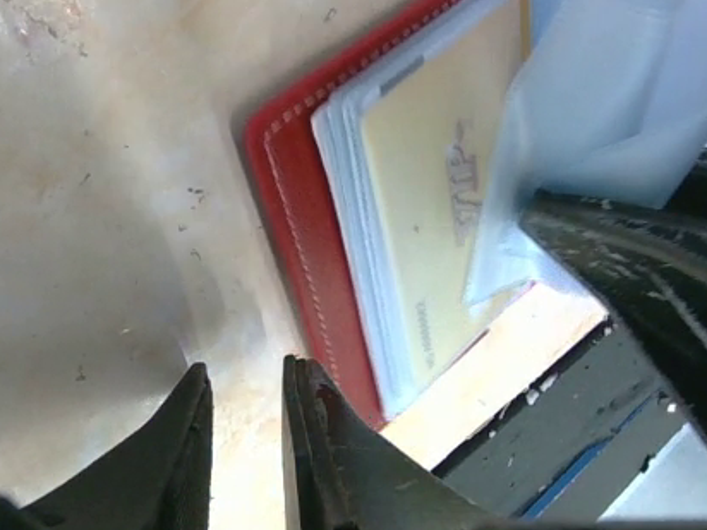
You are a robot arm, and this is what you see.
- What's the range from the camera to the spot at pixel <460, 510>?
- approx. 8.5 cm
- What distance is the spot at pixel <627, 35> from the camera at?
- approx. 16.9 cm
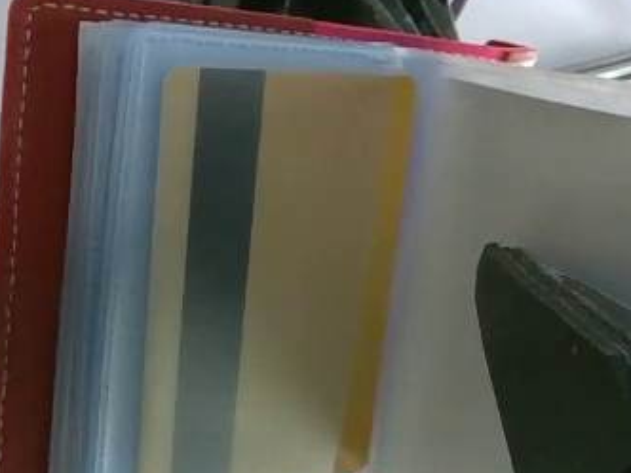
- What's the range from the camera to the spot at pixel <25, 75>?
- approx. 12.4 cm
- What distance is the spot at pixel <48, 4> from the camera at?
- approx. 12.3 cm
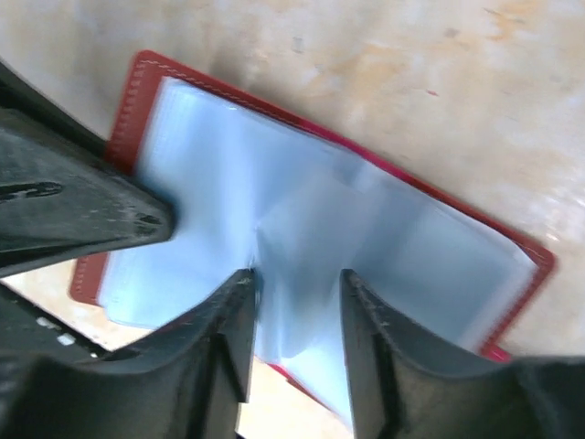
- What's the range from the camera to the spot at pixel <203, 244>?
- approx. 14.1 cm
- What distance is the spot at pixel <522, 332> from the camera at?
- approx. 13.9 cm
